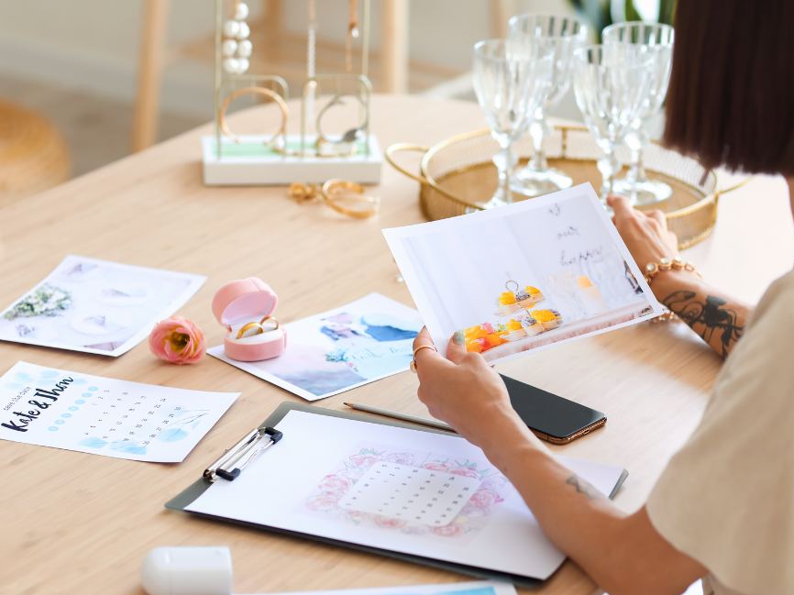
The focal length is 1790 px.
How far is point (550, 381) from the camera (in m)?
1.444
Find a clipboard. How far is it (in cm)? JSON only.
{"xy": [273, 438], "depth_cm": 133.6}
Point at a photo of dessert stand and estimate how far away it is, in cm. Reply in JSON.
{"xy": [544, 320], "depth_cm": 142.9}
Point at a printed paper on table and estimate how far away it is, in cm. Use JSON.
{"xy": [391, 493], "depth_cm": 128.4}
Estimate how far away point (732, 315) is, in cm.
149.5
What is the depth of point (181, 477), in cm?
130.4
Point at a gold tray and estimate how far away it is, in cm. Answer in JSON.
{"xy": [571, 153], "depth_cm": 188.7}
